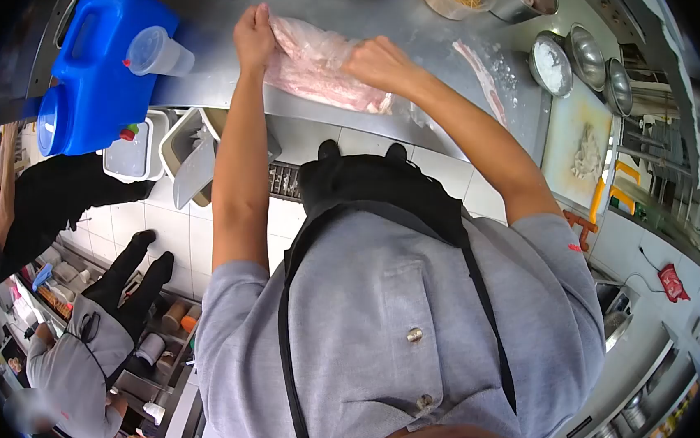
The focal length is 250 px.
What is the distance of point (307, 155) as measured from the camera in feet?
4.196

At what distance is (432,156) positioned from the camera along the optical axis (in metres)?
1.311

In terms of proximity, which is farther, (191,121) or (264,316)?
(191,121)

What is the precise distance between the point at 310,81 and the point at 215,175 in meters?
0.223

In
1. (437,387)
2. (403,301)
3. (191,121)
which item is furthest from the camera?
(191,121)

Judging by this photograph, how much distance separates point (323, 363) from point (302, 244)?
0.431 ft

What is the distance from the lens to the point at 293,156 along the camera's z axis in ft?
4.184

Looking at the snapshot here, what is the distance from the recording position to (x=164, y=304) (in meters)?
1.269

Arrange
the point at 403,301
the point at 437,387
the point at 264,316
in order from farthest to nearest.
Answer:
the point at 264,316
the point at 403,301
the point at 437,387

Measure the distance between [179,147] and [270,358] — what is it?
87.0 centimetres

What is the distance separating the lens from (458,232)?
0.793 feet

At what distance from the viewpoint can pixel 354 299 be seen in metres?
0.202

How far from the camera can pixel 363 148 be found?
1.266 meters

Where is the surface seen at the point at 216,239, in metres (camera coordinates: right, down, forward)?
(-0.168, 0.025, 0.286)

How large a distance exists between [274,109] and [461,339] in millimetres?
478

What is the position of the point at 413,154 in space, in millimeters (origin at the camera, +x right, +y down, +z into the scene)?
(341, -348, 1307)

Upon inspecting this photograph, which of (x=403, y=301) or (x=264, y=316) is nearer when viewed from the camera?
(x=403, y=301)

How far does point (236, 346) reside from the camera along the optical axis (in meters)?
0.175

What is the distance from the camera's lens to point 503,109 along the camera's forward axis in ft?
1.442

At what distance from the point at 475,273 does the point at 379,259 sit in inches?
3.55

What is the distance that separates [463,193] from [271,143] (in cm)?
112.9

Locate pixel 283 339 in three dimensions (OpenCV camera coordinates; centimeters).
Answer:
(-5.5, 10.0, 18.7)
